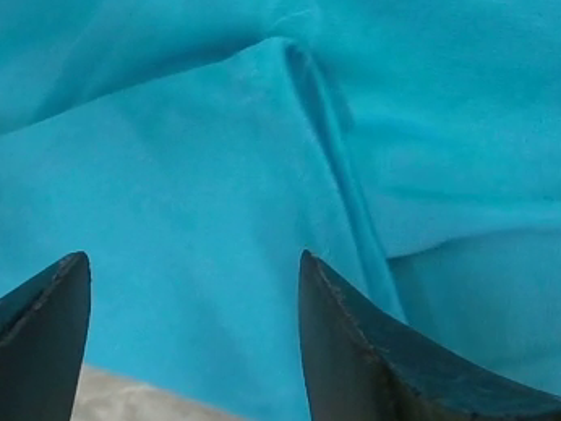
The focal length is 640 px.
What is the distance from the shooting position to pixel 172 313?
0.24 meters

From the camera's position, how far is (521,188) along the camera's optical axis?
0.670 feet

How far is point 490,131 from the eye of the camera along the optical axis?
0.20m

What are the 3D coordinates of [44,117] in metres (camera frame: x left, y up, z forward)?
(0.086, 0.034, 0.223)

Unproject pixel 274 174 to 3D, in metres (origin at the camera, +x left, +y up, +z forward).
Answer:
(0.002, 0.013, 0.221)

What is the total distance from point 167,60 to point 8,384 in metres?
0.14

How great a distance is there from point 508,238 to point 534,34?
0.06m

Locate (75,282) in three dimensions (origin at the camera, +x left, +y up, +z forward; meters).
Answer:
(0.043, -0.015, 0.130)

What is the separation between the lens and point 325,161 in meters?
0.21

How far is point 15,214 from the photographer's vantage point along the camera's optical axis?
23.4 centimetres

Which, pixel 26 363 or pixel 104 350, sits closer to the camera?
pixel 26 363

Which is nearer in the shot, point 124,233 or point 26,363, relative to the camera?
point 26,363

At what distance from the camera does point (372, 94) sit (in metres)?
0.21

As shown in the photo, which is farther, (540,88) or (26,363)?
(540,88)

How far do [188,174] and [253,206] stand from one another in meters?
0.03

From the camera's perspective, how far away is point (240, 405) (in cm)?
25.3

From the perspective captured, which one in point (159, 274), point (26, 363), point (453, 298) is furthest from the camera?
point (159, 274)

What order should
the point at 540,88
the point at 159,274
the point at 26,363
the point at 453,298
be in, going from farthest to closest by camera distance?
the point at 159,274
the point at 453,298
the point at 540,88
the point at 26,363

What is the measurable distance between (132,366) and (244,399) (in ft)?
0.15

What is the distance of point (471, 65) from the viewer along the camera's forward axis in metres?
0.20

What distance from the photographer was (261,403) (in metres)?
0.25

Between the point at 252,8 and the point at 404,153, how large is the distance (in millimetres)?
68

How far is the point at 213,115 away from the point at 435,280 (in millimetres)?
93
